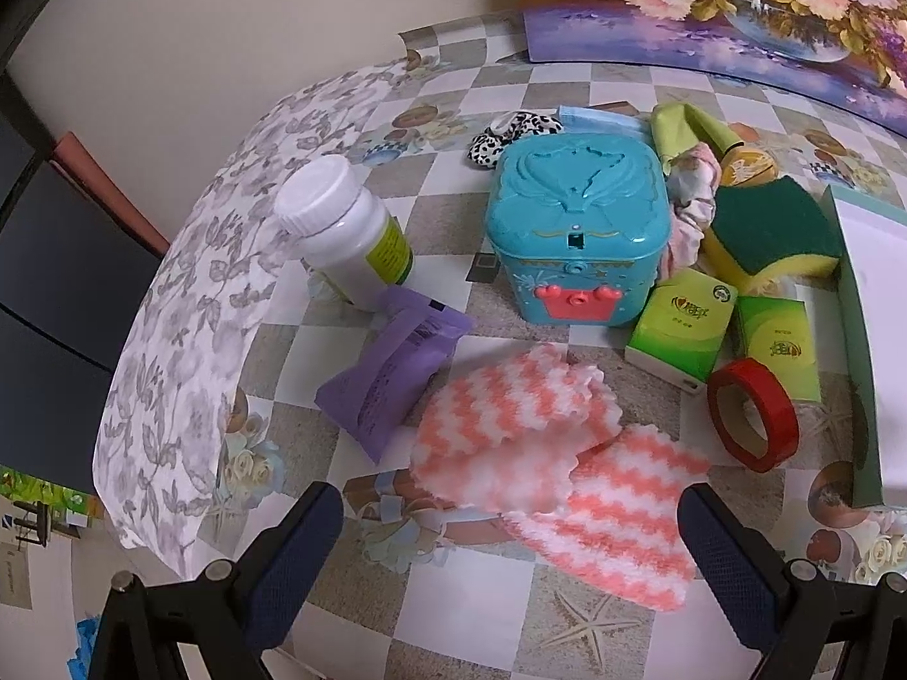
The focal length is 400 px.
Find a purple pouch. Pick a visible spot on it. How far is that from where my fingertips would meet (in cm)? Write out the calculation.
Where the fingertips would meet: pixel (507, 475), depth ≈ 13.1 cm
Purple pouch: pixel (368, 399), depth ≈ 20.7 cm
Ahead = object depth - fingertip depth = 20.7 - 13.1 = 7.6 cm
Right of the fingertips ≈ -7.6 cm
Down from the fingertips ≈ -2.0 cm
Distance = √(ahead² + right² + down²) = √(7.6² + (-7.6)² + (-2.0)²) = 10.9 cm
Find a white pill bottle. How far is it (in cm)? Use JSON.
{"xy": [349, 236], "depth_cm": 19.9}
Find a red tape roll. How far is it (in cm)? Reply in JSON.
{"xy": [744, 379], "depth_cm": 15.5}
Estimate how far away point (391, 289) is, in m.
0.236
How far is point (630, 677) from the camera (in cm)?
15.2
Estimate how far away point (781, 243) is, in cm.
19.6
